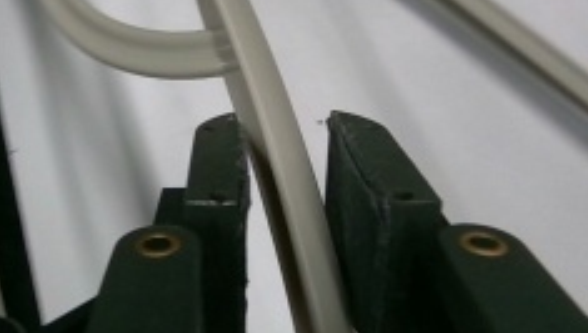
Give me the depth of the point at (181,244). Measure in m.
0.071
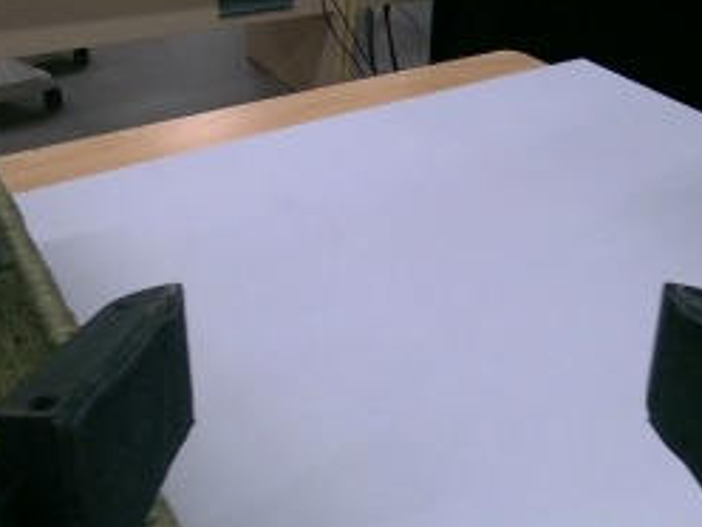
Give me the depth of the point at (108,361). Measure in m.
0.075
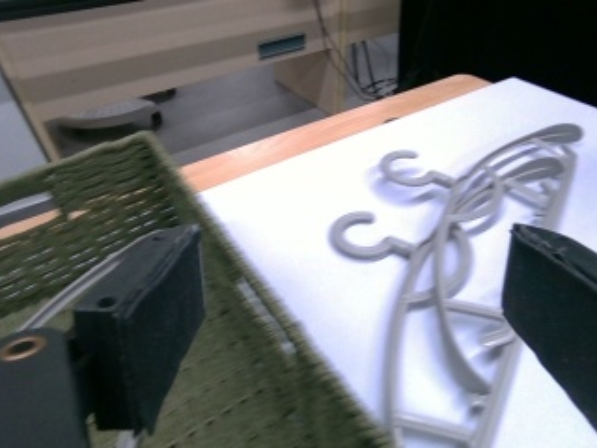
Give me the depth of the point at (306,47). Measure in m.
1.628
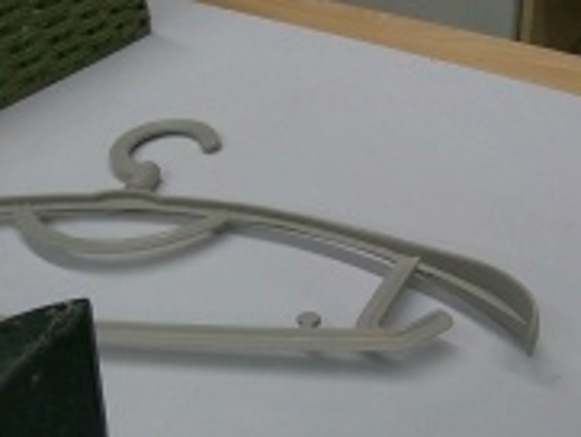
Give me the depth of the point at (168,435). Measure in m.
0.269
